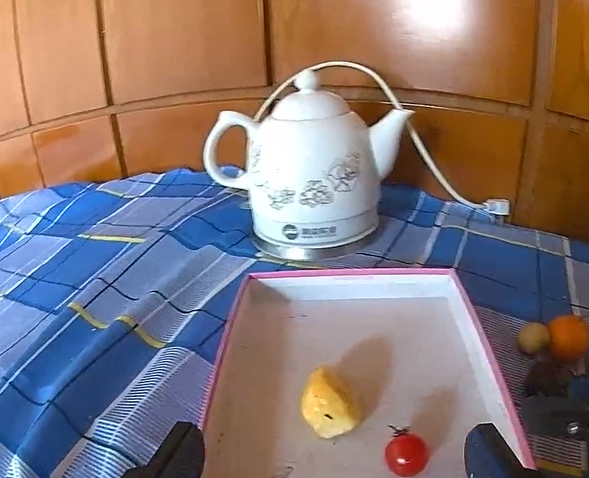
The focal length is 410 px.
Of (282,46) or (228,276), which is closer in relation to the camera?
(228,276)

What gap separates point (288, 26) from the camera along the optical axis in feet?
1.812

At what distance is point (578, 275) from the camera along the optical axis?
1.270 feet

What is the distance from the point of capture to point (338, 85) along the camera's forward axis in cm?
56.3

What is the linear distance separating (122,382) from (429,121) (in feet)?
1.582

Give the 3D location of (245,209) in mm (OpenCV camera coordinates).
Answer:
(-67, -41, 561)

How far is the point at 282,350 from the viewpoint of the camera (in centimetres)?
31.2

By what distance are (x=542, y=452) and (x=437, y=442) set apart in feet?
0.245

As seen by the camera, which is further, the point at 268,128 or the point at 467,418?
the point at 268,128

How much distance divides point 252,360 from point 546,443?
0.740 feet

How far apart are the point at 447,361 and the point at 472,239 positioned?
223 mm

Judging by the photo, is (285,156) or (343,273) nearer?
(343,273)

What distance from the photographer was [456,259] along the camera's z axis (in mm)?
417

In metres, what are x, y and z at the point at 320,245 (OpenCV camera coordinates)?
(0.027, 0.007, 0.440)

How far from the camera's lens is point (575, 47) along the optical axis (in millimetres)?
385

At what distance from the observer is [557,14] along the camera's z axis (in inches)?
14.89

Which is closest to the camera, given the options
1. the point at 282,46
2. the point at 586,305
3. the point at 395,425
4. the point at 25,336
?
the point at 395,425

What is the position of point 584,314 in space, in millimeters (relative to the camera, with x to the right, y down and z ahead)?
(285, 63, 326)

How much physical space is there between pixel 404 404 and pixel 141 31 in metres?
0.744

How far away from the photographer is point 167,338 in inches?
13.55

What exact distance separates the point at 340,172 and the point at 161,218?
1.005ft

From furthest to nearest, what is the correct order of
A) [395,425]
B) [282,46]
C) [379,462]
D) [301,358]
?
[282,46] → [301,358] → [395,425] → [379,462]

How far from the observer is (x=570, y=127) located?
0.437 m
